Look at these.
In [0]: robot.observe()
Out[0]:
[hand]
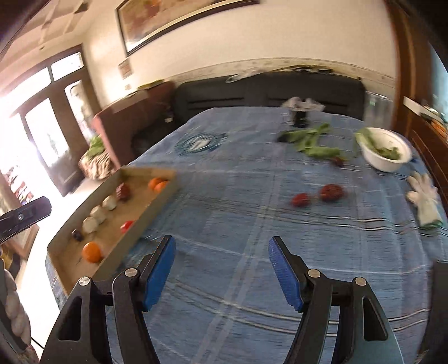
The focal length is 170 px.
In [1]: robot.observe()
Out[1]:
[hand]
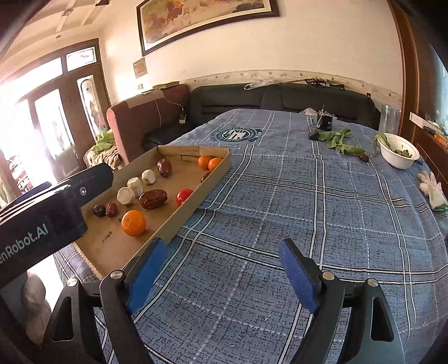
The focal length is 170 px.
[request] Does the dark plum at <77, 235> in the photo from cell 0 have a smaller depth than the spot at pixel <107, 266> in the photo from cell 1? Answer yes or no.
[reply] no
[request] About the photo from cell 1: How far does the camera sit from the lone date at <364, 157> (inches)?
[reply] about 12.1 inches
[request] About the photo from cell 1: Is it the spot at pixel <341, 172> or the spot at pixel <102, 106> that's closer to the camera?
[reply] the spot at pixel <341, 172>
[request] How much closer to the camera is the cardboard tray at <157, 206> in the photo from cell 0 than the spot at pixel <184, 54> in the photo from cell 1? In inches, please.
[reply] 48.3 inches
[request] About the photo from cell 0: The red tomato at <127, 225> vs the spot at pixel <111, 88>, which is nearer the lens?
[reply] the red tomato at <127, 225>
